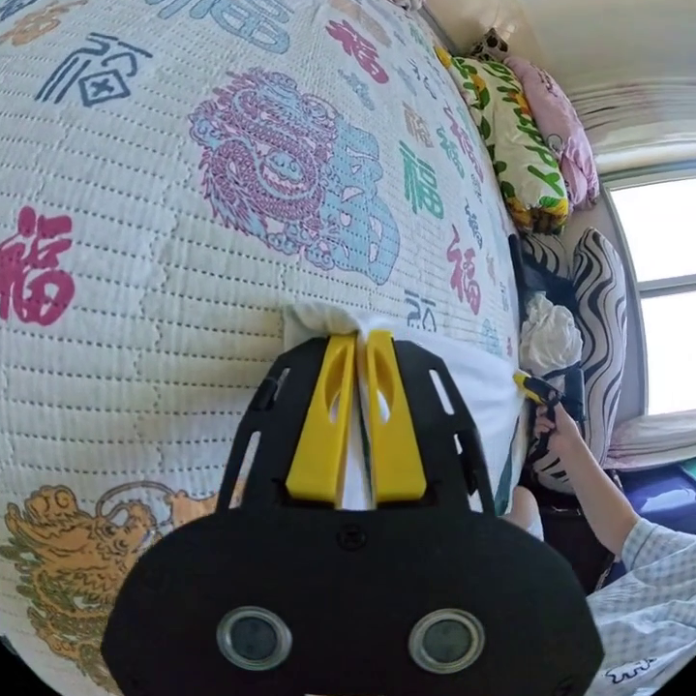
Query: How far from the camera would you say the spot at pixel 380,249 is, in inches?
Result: about 8.0 in
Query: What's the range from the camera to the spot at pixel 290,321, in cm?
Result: about 14.2 cm
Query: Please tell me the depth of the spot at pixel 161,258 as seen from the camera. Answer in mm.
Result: about 100 mm
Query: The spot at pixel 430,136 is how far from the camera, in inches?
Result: about 12.6 in
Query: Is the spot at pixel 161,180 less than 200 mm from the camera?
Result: yes
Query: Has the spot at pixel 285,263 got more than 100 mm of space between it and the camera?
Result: yes
